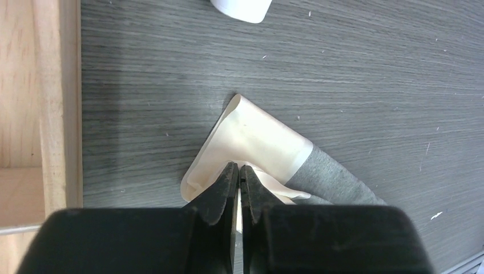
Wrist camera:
Exercise: find the lateral displacement from the fingertips to the grey cloth at <323, 179>. Answer in m.
0.073 to the right

Robot, how far forward along the tool axis is the grey cloth at <323, 179> from your fingertips in m? Just the number.
0.028

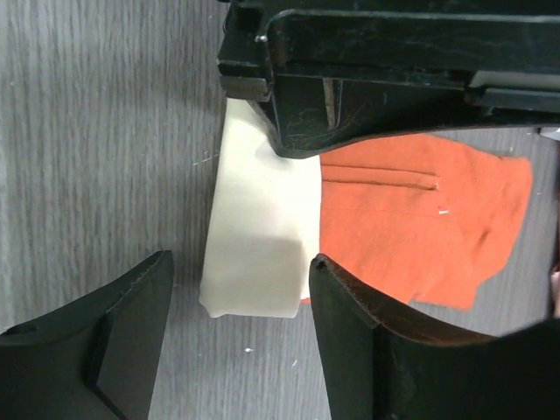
Exercise: find the lateral displacement from the fingertips to the orange cloth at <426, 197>. Answer in m.
0.105 to the right

Robot, how far forward along the tool axis is the orange cloth from your fingertips in m? Just the number.
0.061

